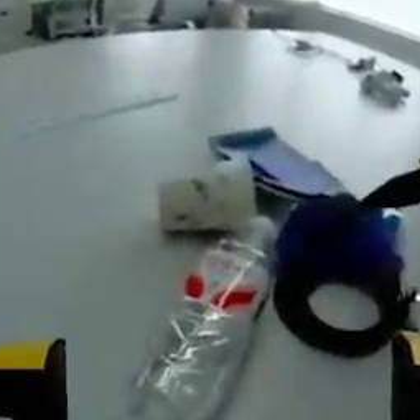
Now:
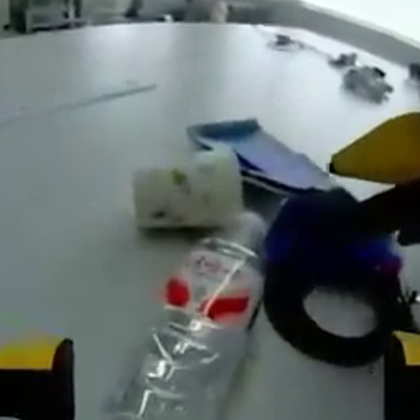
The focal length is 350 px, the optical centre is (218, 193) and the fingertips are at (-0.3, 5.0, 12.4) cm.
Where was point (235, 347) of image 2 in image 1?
[242, 334]
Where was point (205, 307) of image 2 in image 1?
[219, 300]
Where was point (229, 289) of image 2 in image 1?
[240, 284]
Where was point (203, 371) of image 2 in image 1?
[214, 353]
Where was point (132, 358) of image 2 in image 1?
[153, 341]
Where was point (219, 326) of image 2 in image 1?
[229, 315]
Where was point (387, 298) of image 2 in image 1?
[389, 296]
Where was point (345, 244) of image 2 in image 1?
[350, 246]
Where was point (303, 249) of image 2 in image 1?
[311, 250]
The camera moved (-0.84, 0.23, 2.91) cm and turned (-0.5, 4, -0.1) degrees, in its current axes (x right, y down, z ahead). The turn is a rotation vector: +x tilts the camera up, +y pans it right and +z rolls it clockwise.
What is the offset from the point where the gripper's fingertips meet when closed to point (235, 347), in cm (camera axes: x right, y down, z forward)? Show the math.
Match in image 1: (242, 334)
Lens distortion: large, but it has little effect on this depth
Corrected for the turn = (242, 334) rotated by (0.5, -4, 0.1) degrees = (217, 330)
Shift in x = 217 - 235 = -18 px
Pixels from centre = 217 - 218 = -1 px
Depth = (focal length × move right - pixels from centre × move ahead) / shift = (350 × (-0.84) - (-1) × 2.91) / (-18) = (-294 - (-2.91)) / (-18) = -291.09 / (-18) = 16.2 cm
Right of the camera ≈ 0.8 cm
Down from the camera ≈ 7.7 cm
Offset = (right, down, depth) - fingertips = (0.8, 7.7, 16.2) - (-0.3, 5.0, 12.4) = (1.1, 2.7, 3.8) cm
Between the fingers? no
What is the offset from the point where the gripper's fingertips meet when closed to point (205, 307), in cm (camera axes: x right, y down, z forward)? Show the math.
Match in image 1: (219, 300)
Lens distortion: too large to triangulate
Depth by eye ≈ 17.0 cm
Right of the camera ≈ -0.7 cm
Down from the camera ≈ 5.7 cm
Offset = (right, down, depth) - fingertips = (-0.7, 5.7, 17.0) - (-0.3, 5.0, 12.4) = (-0.4, 0.7, 4.6) cm
Between the fingers? no
